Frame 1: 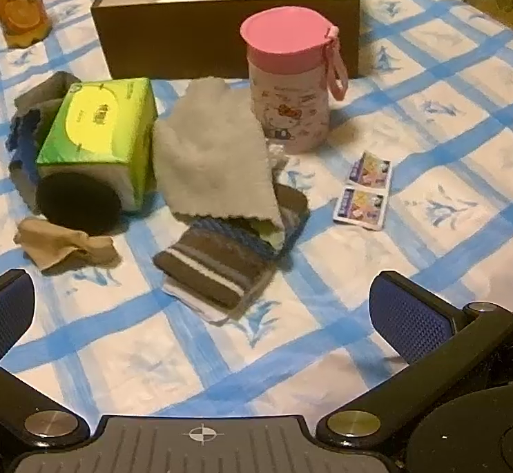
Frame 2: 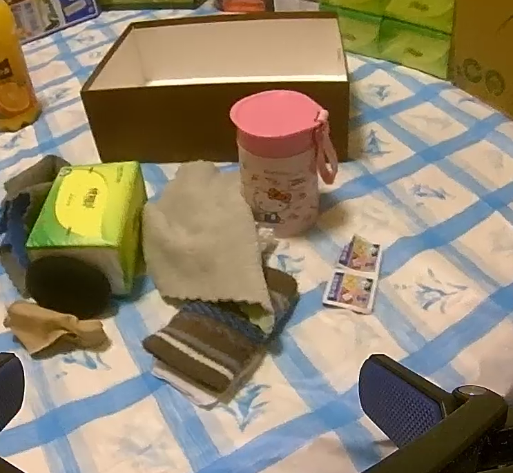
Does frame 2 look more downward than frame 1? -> no
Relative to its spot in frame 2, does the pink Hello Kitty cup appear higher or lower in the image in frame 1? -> higher
